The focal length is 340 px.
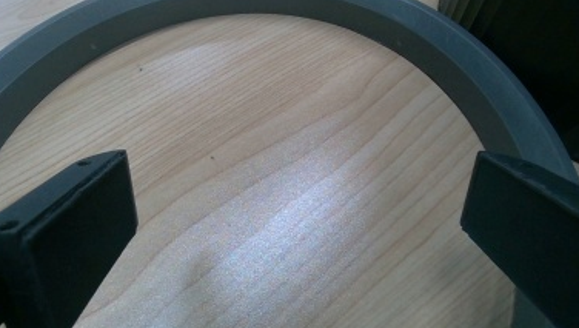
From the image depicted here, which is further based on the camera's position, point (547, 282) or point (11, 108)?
point (11, 108)

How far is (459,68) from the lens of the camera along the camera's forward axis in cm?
15.2

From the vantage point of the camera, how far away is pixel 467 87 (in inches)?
5.97

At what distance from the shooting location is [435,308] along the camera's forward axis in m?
0.119

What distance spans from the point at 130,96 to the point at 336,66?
106 millimetres

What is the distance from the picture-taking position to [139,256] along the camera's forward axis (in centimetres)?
12.8

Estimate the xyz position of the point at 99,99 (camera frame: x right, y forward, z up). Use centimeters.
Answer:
(-9.6, 16.6, 3.3)

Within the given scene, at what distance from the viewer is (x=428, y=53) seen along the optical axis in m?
0.163

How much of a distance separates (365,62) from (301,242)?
10.1 cm

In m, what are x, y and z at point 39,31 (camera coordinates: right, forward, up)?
(-0.122, 0.159, 0.065)

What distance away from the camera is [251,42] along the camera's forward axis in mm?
184

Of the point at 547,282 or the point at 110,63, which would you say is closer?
the point at 547,282

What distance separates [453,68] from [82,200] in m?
0.155

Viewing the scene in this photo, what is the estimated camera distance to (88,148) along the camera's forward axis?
15.2 cm

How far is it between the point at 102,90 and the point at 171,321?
12.0 cm

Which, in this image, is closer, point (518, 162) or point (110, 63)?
point (518, 162)

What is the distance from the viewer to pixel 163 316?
4.63 inches
